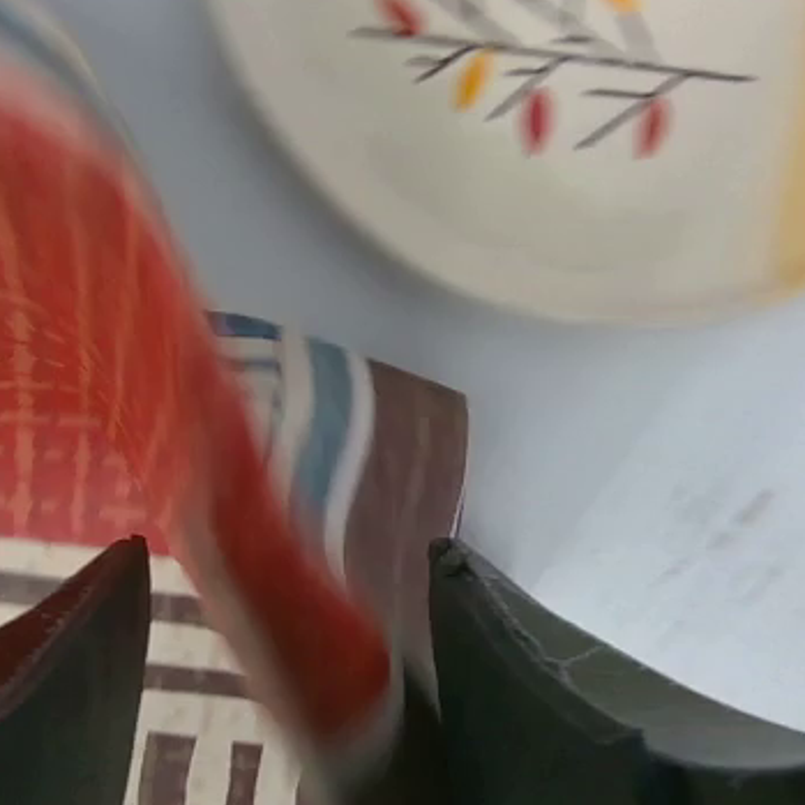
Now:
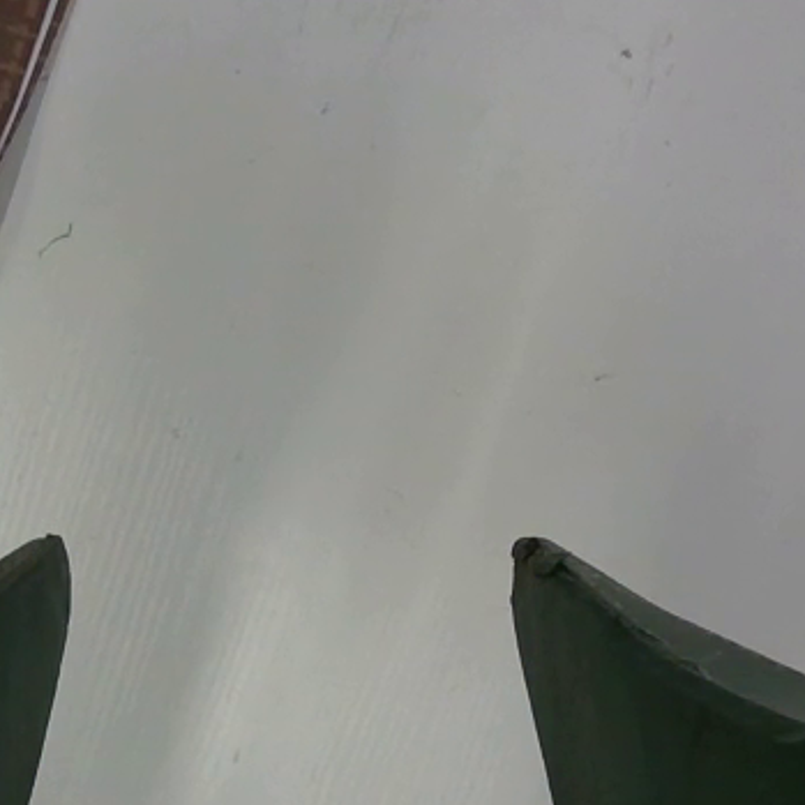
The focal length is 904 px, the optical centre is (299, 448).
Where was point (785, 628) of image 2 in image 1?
out of view
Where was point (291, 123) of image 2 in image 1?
hidden
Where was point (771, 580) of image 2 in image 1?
out of view
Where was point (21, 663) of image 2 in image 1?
on the gripper
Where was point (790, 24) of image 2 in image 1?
out of view
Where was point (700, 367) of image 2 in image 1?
out of view
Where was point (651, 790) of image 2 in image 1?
on the gripper
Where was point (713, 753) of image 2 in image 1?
on the gripper
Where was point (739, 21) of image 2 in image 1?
out of view
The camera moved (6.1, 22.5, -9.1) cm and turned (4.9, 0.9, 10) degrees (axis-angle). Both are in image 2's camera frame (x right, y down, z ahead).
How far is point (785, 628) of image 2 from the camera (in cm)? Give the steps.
Same point in image 1: out of view, so can't triangulate
Depth by eye ≈ 38.3 cm
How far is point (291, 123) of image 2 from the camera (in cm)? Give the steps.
Same point in image 1: hidden, so can't triangulate
Depth by eye ≈ 33.9 cm
